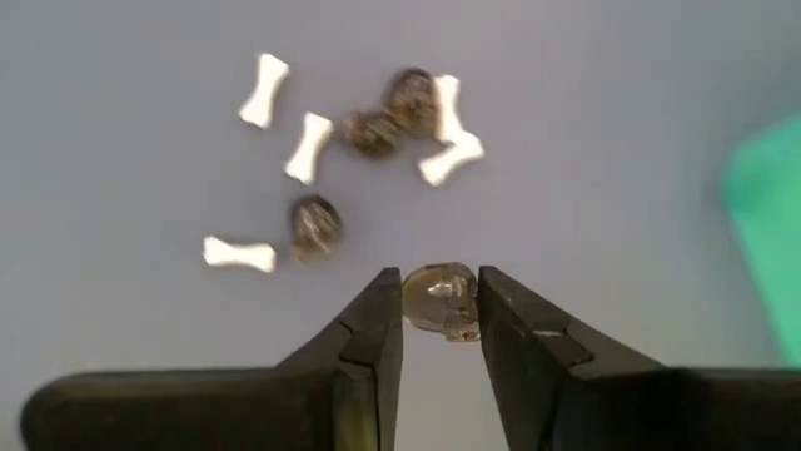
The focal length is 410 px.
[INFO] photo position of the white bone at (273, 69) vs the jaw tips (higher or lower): higher
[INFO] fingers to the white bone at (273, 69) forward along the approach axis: 5.8 cm
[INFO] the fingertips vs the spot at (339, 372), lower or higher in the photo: higher
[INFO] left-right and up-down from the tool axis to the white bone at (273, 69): 5.5 cm to the left and 5.7 cm up
